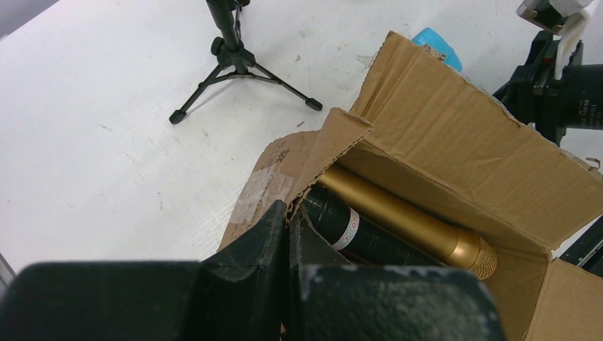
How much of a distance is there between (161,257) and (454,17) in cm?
51.1

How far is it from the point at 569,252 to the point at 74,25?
28.55 inches

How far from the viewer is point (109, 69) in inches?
16.23

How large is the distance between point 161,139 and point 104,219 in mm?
124

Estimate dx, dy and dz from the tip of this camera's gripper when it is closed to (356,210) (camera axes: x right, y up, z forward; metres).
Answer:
(0.054, -0.014, 0.116)

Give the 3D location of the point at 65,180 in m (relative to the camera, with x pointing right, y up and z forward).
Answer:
(-0.302, -0.008, 0.392)

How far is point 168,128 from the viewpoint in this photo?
40.3 centimetres

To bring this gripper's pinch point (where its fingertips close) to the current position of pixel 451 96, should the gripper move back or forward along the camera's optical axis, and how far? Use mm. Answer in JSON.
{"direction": "forward", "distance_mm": 29}

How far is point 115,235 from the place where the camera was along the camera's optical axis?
1.263 ft

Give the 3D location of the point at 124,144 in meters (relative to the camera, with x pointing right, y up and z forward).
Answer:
(-0.230, 0.039, 0.400)

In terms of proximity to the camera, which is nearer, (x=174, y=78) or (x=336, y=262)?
(x=336, y=262)

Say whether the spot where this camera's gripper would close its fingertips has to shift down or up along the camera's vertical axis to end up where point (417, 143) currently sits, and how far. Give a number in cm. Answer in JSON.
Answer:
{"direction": "up", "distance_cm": 3.7}

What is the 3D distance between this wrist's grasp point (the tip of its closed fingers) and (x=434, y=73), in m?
0.112

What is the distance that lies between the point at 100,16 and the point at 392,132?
17.67 inches

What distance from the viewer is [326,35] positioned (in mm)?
424

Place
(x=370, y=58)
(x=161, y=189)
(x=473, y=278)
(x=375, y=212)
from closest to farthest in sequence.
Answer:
1. (x=473, y=278)
2. (x=375, y=212)
3. (x=161, y=189)
4. (x=370, y=58)

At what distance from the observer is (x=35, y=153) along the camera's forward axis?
1.300 ft

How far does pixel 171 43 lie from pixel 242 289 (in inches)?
17.87

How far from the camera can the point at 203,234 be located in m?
0.387

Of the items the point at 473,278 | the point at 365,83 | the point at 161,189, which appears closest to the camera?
the point at 473,278

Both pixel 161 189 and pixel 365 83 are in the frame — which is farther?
pixel 161 189

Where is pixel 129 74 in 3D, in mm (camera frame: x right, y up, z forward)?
(-229, 134, 412)

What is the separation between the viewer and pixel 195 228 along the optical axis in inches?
15.26

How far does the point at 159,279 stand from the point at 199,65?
43.2cm

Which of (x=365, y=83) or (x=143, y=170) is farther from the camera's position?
(x=143, y=170)

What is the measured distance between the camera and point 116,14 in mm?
422

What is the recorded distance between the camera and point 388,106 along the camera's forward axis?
183mm
